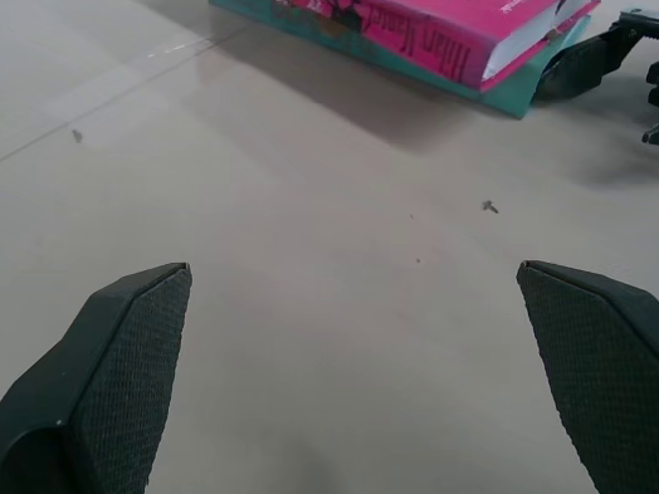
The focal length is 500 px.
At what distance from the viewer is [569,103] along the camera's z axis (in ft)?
0.919

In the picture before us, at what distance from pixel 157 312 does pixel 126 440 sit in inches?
0.86

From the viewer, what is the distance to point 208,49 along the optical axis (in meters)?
0.299

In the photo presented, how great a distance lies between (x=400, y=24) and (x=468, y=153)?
71 mm

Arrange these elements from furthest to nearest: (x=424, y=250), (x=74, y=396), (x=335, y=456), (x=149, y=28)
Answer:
(x=149, y=28) > (x=424, y=250) > (x=335, y=456) > (x=74, y=396)

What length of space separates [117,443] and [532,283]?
78 millimetres

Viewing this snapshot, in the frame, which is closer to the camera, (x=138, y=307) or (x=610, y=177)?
(x=138, y=307)

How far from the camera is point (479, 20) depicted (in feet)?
0.735

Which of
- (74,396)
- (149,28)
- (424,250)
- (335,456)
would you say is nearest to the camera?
(74,396)

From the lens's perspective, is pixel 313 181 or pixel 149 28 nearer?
pixel 313 181

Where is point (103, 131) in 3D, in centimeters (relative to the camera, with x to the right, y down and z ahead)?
(-11.4, -5.8, 24.3)

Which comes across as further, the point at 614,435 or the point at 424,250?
the point at 424,250

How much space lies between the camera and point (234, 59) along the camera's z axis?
0.293m

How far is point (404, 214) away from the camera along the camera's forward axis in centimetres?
21.6

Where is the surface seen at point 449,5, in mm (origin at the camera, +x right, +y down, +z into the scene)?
(56, -114, 234)

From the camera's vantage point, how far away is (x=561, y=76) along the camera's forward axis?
27.4 cm

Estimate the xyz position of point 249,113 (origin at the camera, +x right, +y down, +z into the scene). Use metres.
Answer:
(-0.042, -0.070, 0.258)

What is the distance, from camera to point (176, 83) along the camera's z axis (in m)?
0.274

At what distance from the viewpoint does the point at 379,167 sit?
23.5 cm

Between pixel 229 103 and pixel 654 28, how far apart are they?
0.767 feet

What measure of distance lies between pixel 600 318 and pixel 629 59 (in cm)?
30.8

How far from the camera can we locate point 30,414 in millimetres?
56

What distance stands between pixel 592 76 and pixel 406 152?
13.1 centimetres
